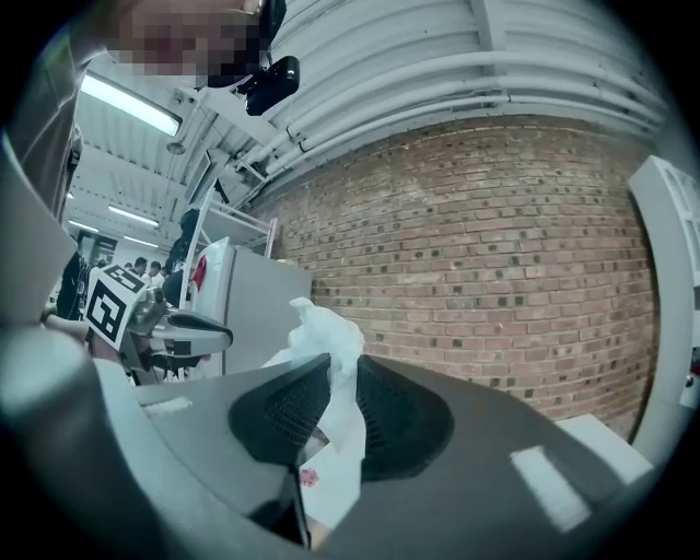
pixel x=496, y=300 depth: 21.9 inches
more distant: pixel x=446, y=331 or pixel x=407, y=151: pixel x=407, y=151
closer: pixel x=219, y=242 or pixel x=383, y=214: pixel x=219, y=242
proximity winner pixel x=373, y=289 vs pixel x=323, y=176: pixel x=373, y=289
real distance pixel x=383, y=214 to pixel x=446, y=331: 27.1 inches
